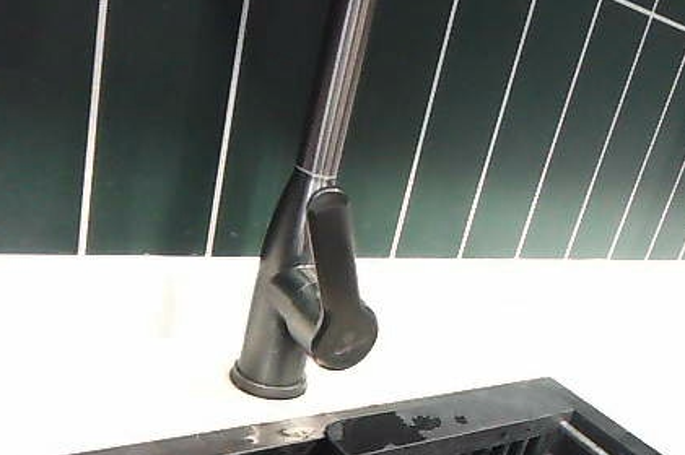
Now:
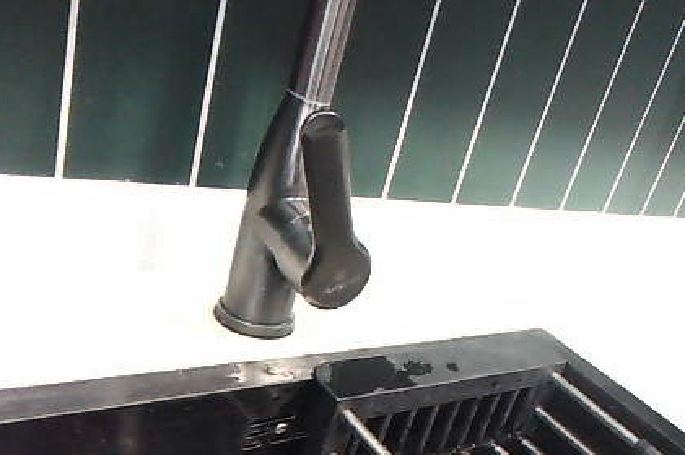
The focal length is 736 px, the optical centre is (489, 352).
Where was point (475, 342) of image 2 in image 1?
[484, 393]
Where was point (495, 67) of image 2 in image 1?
[495, 129]
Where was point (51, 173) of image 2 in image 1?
[74, 251]
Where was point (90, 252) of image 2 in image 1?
[112, 323]
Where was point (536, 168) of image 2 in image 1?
[539, 220]
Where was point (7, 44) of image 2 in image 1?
[32, 135]
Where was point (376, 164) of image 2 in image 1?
[383, 228]
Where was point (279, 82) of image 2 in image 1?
[287, 157]
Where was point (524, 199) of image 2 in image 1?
[529, 250]
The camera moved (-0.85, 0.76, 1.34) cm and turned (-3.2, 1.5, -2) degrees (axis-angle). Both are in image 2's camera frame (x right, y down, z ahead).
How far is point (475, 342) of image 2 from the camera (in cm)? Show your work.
Same point in image 1: (484, 393)
Lens distortion: small
Corrected for the turn = (484, 393) rotated by (3.2, -1.5, 2) degrees = (464, 351)
Parallax in x = 464 − 475 = -11 px
Pixels from centre = 464 − 489 = -25 px
Depth = (focal length × move right − pixels from centre × move ahead) / parallax = (736 × (-0.85) − (-25) × 1.34) / (-11) = (-625.6 − (-33.5)) / (-11) = -592.1 / (-11) = 53.8 cm
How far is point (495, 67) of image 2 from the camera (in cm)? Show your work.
Same point in image 1: (495, 129)
Lens distortion: small
Corrected for the turn = (495, 129) rotated by (3.2, -1.5, 2) degrees = (484, 83)
Parallax in y = 83 − 67 = 16 px
Pixels from centre = 83 − 352 = -269 px
Depth = (focal length × move down − pixels from centre × move ahead) / parallax = (736 × 0.76 − (-269) × 1.34) / 16 = (559.36 − (-360.46)) / 16 = 919.82 / 16 = 57.5 cm
